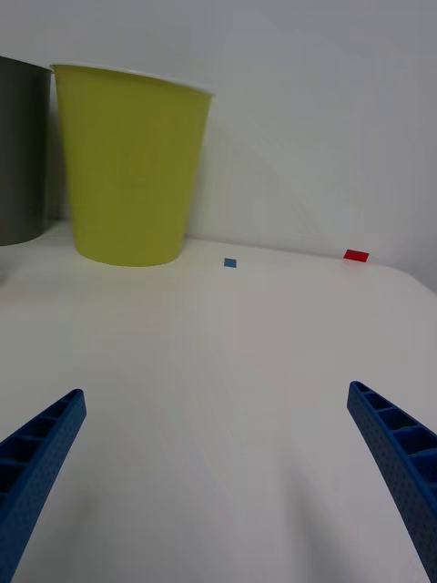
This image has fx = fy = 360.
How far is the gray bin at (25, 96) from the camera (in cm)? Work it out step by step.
Physical size ≈ 22.5 cm
Edges: (25, 63), (25, 240)
Size in the image = 240 - 63 = 177 px
Depth = focal length * physical size / size in the image = 360 * 22.5 / 177 = 45.8 cm
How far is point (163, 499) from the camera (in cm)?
19.7
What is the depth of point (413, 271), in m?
0.689
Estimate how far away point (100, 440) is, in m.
0.226
